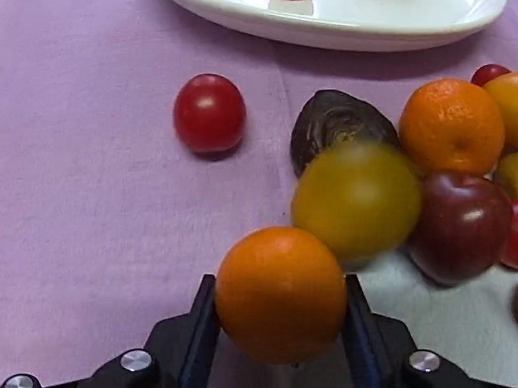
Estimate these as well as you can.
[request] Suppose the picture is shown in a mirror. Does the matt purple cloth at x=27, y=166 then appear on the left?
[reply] no
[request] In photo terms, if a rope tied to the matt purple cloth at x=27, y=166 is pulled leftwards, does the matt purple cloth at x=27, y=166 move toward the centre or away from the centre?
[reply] away from the centre
